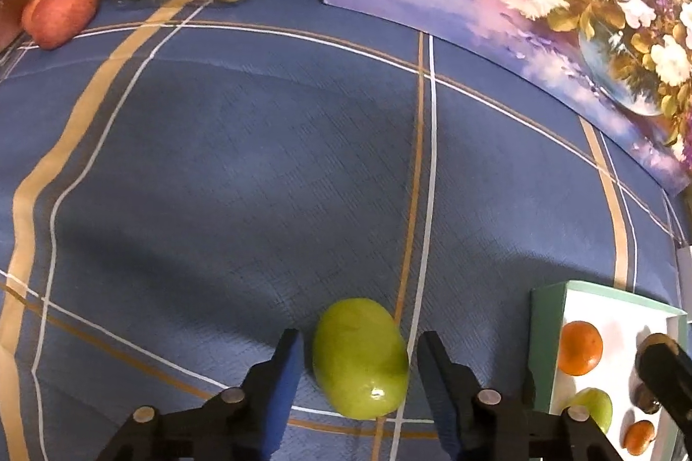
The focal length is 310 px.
Looking at the green fruit at 360,373, how wide is it? (in cm)

4

